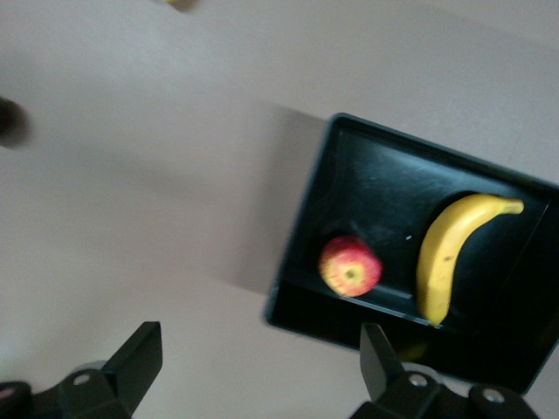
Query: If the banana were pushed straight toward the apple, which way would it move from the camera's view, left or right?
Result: left
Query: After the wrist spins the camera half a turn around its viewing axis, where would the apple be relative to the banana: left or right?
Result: right
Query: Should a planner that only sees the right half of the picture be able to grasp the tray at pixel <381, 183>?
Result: yes
